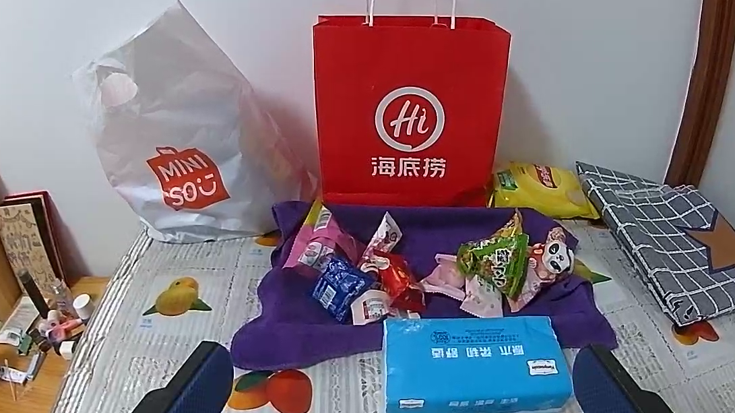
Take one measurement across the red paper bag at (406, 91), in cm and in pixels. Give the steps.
Actual size ≈ 22.5 cm
Edge pixels: (314, 91), (504, 91)
Size in the image = 504 − 314 = 190 px
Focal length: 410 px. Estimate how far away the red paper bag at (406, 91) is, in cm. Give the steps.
Depth = focal length × actual size / size in the image = 410 × 22.5 / 190 = 48.6 cm
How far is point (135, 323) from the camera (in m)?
0.391
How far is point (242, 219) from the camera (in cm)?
50.6
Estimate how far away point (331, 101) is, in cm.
46.8
